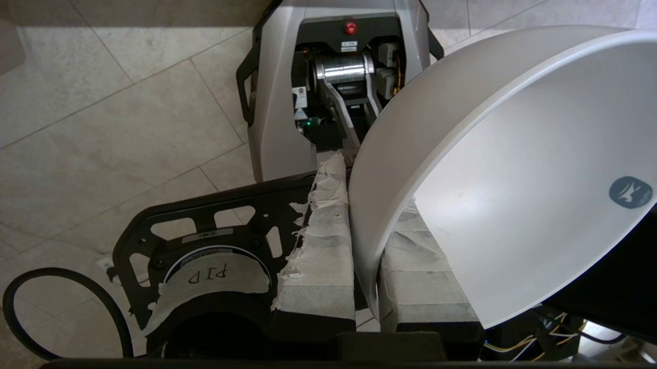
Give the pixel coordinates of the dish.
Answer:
(513, 180)

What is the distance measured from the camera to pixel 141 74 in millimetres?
968

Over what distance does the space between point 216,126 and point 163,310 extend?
100.2cm

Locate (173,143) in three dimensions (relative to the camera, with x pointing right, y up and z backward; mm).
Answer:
(-519, 152, -1116)

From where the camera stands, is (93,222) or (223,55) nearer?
(223,55)

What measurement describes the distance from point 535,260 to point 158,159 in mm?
1206

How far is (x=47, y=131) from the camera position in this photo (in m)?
0.993

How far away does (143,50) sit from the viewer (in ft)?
3.071

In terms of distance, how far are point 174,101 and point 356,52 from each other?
1.921 feet

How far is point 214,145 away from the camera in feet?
3.813

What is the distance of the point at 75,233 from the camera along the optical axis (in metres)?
1.222

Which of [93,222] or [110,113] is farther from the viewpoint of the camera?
[93,222]

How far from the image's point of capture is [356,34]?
2.750 ft

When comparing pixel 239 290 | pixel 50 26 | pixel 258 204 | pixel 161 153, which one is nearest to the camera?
pixel 239 290

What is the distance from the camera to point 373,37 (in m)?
0.855

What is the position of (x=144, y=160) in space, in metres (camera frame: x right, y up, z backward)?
(-0.622, 0.095, -1.126)

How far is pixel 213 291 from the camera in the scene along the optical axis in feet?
0.679

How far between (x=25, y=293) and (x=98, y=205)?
53.7 centimetres
